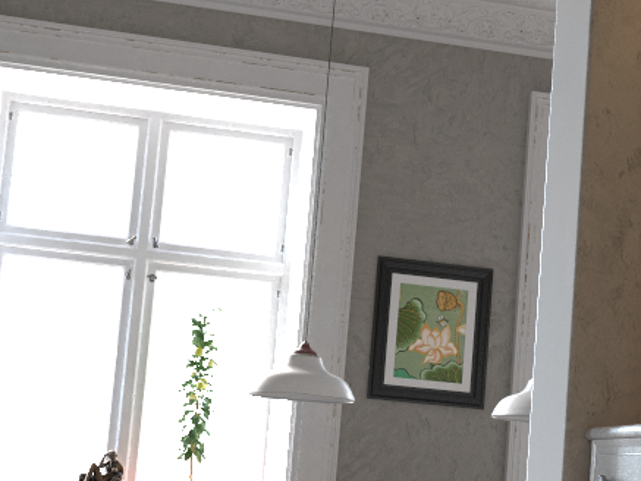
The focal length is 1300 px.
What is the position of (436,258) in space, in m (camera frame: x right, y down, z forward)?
(0.51, 0.08, 5.67)

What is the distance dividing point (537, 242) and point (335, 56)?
3.96 ft

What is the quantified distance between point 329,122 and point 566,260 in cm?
349

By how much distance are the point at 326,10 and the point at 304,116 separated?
46 cm

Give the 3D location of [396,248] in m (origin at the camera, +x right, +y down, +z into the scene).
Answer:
(0.33, 0.04, 5.64)

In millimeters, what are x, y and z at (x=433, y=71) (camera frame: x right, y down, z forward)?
(500, -745, 5810)

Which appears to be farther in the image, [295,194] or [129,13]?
[295,194]

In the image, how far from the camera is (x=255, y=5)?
570cm

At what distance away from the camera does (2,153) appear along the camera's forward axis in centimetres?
577

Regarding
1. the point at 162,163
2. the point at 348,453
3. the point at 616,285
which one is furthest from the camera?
the point at 162,163

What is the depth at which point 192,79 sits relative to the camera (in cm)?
557

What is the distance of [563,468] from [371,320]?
3462mm

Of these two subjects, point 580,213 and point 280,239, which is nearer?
point 580,213

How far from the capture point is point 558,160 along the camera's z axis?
7.61 ft

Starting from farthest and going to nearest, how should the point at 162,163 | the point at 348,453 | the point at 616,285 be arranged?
the point at 162,163 > the point at 348,453 > the point at 616,285

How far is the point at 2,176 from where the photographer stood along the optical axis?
577 cm

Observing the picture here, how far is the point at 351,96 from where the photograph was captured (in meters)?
5.69

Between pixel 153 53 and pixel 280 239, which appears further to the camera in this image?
pixel 280 239

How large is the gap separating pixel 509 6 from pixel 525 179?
0.75 metres

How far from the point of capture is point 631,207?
2207 millimetres

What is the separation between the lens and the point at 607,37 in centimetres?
225

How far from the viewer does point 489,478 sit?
5547 mm

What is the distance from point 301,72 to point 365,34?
0.35 metres
